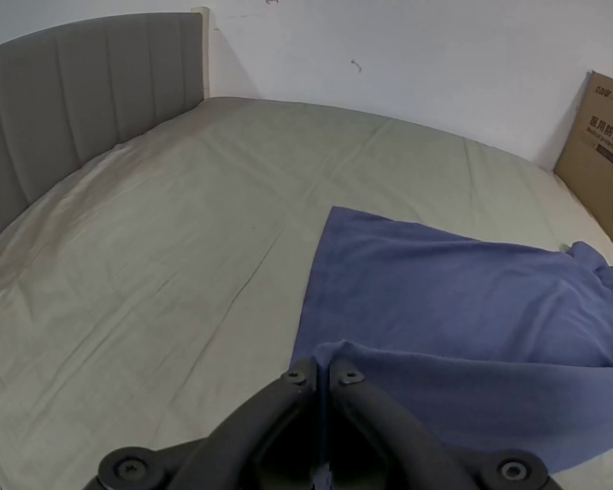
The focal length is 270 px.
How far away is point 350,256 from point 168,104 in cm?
81.8

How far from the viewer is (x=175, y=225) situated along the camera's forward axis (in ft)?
1.167

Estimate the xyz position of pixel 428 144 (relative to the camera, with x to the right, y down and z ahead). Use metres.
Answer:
(0.353, -0.293, 0.699)

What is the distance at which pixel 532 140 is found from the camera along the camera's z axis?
78.6 cm

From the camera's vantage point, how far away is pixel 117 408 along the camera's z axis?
172mm

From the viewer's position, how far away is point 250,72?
0.902 m

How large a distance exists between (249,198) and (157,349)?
26.4 cm

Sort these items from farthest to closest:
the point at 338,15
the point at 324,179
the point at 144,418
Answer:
the point at 338,15 → the point at 324,179 → the point at 144,418

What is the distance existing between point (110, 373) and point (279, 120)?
0.725 meters

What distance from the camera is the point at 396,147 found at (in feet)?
2.104

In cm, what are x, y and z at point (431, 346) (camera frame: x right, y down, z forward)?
(12.6, 10.5, 24.4)

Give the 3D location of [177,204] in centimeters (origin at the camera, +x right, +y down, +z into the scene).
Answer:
(-20.3, -6.3, 39.4)

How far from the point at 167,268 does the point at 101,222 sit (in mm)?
181

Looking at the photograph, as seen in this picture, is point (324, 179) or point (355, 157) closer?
point (324, 179)

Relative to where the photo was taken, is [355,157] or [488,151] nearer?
[355,157]

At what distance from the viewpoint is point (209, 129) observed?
2.153ft

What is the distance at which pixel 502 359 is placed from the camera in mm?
225

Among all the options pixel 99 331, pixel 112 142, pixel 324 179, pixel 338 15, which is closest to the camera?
pixel 99 331

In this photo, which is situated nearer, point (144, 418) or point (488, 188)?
point (144, 418)

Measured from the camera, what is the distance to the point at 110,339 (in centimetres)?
22.1

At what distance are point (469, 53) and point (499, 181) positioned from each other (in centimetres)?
51.9

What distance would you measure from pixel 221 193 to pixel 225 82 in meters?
0.804
